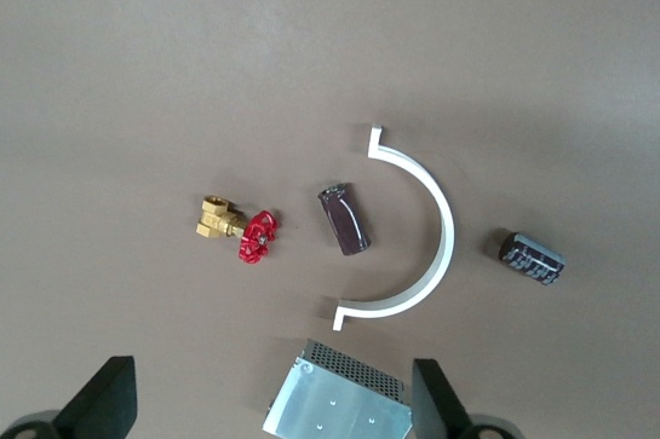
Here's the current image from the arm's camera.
Question: For alignment with the metal box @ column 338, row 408, how much vertical motion in the tool frame does the gripper need?
Answer: down 162 mm

Question: For the fingers to point straight at the red handle, how much horizontal and vertical travel is needed?
Answer: left 29 mm and up 17 mm

Question: is it lined up with the dark brown capacitor @ column 336, row 198 within 30 mm or not
True or false?
Answer: false

Question: Please report the distance between the fingertips and the white curved strip.
Answer: 294 mm

Question: What lateral offset separates the metal box from the gripper's fingertips?
Answer: right 45 mm

